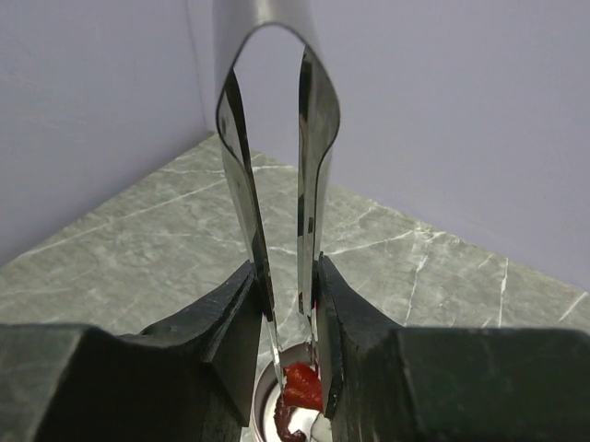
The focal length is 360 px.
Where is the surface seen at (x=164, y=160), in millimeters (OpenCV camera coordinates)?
(-252, -107, 663)

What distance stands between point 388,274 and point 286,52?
33.8 cm

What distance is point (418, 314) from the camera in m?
0.417

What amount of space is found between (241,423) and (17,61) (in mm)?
521

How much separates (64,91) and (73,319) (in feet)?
0.984

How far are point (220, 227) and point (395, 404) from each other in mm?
498

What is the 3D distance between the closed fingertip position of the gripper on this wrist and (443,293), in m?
0.345

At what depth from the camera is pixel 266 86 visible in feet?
1.866

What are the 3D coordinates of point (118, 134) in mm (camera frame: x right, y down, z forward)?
(-290, -133, 569)

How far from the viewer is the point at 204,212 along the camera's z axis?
540mm

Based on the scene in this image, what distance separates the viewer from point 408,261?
471 millimetres

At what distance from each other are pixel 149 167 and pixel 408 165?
1.450 feet

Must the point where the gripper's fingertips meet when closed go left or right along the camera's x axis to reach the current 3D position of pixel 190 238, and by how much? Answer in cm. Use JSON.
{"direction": "left", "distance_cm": 14.9}

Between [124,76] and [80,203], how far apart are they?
0.207 metres

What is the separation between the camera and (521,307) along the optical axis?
42.3cm

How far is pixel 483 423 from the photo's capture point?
29 millimetres

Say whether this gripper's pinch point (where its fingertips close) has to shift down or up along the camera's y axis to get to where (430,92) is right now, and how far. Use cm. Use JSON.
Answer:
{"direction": "up", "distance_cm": 16.6}

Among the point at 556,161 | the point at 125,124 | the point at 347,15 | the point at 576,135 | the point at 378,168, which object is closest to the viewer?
the point at 576,135

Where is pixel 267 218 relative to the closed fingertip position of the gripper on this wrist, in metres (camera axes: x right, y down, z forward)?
(-0.044, -0.019, 0.380)

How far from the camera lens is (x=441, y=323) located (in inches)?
16.07

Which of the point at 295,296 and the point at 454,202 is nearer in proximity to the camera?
the point at 295,296

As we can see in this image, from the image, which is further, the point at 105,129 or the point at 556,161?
the point at 105,129

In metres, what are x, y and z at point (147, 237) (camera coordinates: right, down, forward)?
(-0.215, 0.025, 0.504)

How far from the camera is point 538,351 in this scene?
0.106ft

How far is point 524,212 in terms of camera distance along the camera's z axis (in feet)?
1.430

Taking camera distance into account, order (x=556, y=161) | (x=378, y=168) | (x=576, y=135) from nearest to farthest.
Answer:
(x=576, y=135) < (x=556, y=161) < (x=378, y=168)
